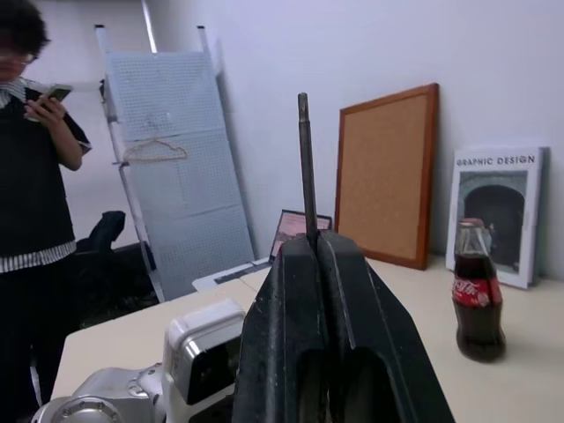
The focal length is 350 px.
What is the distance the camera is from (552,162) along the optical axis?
0.573 metres

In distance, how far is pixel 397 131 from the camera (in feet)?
2.566

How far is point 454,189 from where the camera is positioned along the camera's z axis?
0.679m

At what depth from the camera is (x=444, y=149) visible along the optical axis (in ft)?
2.391

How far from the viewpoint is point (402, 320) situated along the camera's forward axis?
65mm

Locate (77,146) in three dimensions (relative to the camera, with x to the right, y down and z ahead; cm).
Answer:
(-66.0, -21.6, 112.5)

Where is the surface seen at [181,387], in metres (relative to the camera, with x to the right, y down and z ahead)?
(-0.051, 0.091, 0.180)

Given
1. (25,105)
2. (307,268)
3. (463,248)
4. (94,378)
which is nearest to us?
(307,268)

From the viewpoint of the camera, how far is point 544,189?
58.2 cm

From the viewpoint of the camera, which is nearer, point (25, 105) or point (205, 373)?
point (205, 373)

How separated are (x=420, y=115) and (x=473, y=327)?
0.478m

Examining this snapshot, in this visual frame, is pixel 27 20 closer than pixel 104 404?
No

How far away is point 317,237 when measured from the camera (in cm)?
9.2

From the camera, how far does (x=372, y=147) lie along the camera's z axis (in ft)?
2.784

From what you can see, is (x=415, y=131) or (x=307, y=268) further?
(x=415, y=131)

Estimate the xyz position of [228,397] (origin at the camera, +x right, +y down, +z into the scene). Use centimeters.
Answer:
(-2.8, 10.4, 19.5)

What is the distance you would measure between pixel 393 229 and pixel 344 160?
10.09 inches

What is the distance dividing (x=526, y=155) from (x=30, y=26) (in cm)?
118.7

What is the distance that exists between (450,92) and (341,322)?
759 mm

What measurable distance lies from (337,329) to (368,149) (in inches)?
33.04

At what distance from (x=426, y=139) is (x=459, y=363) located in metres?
0.452

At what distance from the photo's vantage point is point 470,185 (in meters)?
0.652

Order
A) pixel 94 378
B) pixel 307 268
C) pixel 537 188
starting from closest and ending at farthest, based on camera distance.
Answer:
pixel 307 268 → pixel 94 378 → pixel 537 188
